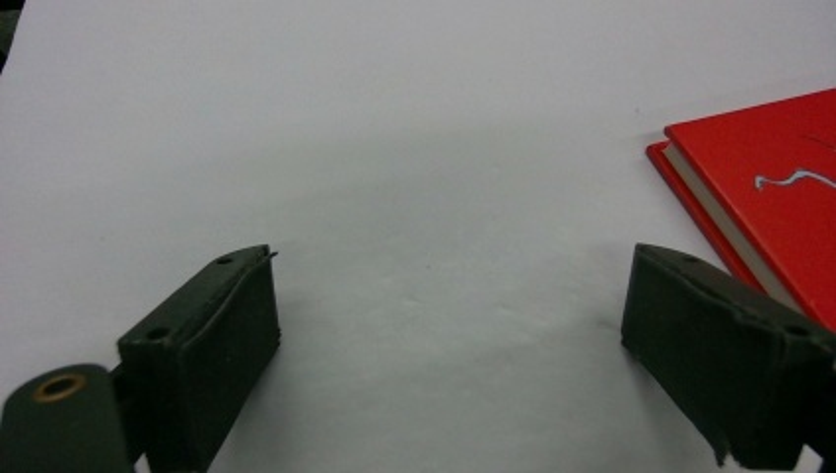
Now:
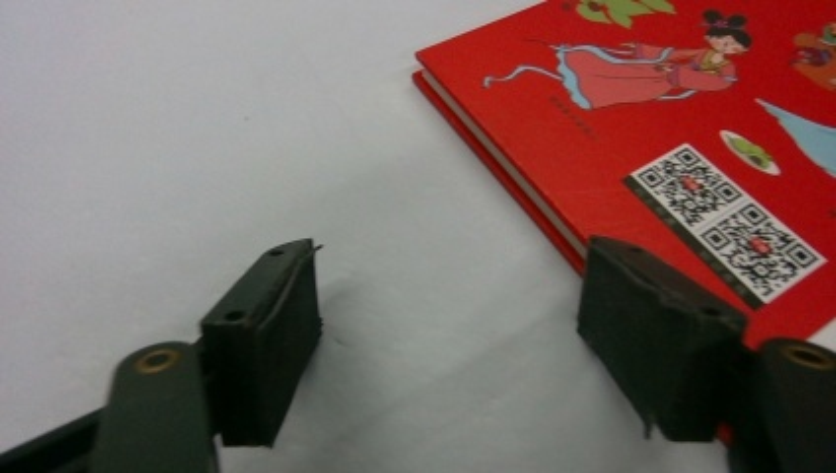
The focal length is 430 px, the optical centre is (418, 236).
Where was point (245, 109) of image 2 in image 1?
[632, 102]
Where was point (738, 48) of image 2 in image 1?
out of view
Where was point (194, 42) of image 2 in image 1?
[563, 24]
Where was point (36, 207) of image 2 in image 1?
[445, 155]
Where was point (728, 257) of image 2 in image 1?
out of view
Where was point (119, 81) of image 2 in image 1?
[497, 48]
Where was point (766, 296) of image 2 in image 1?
out of view
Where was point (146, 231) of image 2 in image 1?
[560, 204]
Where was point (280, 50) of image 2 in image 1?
[654, 50]
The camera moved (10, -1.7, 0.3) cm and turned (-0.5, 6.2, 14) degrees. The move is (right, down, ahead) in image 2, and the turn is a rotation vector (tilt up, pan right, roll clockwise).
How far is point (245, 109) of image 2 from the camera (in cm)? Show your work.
Same point in image 1: (632, 102)
Lens distortion: small
Without the rotation = (632, 102) rotated by (0.5, -6.2, -14) degrees = (541, 63)
Shift in x = 541 − 245 = 296 px
Pixels from centre = 541 − 418 = 123 px
Depth = (focal length × move right − pixels from centre × move ahead) / shift = (430 × 10 − 123 × 0.3) / 296 = (4300 − 36.9) / 296 = 4263.1 / 296 = 14.4 cm
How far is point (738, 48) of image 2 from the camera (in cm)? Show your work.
Same point in image 1: out of view, so can't triangulate
Depth ≈ 13.2 cm
